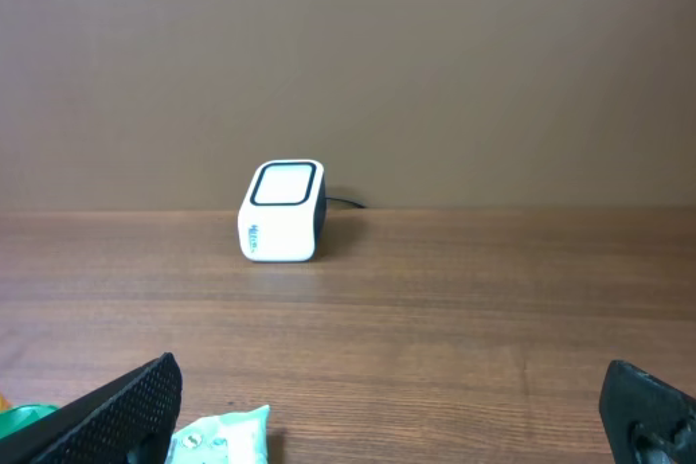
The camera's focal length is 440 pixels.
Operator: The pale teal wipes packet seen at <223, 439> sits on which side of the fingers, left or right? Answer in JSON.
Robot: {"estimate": "left"}
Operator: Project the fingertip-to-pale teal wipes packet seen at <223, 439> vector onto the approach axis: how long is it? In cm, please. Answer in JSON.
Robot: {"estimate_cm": 11.6}
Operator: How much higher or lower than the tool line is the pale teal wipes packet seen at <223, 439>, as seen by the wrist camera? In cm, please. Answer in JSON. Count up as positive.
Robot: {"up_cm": -16.4}
